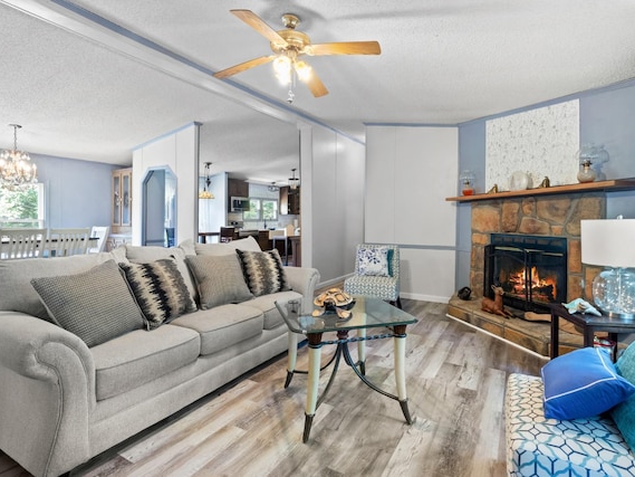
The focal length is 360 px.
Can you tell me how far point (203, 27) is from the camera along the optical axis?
8.82ft

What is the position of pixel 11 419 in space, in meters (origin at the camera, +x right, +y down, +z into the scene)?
(-1.39, 0.82, 1.61)

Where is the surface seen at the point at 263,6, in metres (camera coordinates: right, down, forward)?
(-0.36, -1.58, 2.42)

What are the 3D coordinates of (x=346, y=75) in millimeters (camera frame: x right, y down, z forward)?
(288, -1618, 3545)

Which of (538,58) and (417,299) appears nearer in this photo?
(538,58)

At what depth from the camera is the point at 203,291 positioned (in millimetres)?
2634

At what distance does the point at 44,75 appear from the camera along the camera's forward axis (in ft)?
11.0

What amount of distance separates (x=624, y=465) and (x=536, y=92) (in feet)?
12.6

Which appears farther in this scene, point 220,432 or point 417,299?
point 417,299

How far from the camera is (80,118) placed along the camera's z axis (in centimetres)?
465

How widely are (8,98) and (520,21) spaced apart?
16.4 ft

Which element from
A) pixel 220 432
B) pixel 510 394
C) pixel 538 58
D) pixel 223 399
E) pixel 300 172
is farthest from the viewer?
pixel 300 172

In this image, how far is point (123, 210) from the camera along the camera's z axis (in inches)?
300

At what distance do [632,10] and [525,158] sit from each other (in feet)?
6.69

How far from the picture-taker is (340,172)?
629 centimetres

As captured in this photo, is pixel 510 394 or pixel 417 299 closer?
pixel 510 394

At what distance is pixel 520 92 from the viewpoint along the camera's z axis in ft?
12.7

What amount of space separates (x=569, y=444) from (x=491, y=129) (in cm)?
430

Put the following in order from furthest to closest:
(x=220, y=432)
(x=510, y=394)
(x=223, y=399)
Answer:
(x=223, y=399), (x=220, y=432), (x=510, y=394)

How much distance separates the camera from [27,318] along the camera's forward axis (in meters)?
1.62

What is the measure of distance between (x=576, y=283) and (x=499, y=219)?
1112 mm

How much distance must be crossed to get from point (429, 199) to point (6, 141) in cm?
674

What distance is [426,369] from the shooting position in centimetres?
277
